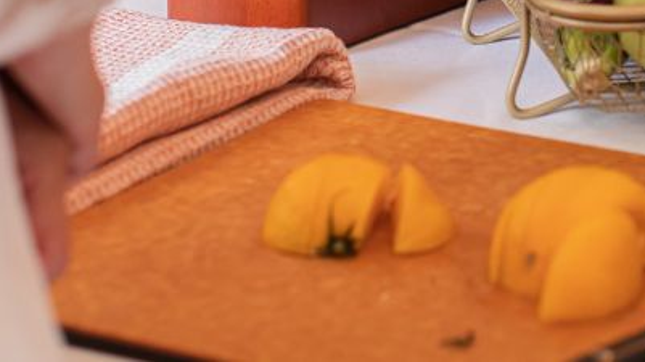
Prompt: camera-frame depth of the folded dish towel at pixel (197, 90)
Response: 120 centimeters.

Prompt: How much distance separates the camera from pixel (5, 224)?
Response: 91 centimeters.

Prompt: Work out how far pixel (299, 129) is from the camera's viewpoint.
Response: 122 centimeters.

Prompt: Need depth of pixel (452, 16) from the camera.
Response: 143 centimeters.

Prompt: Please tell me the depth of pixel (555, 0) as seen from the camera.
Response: 121 centimeters.

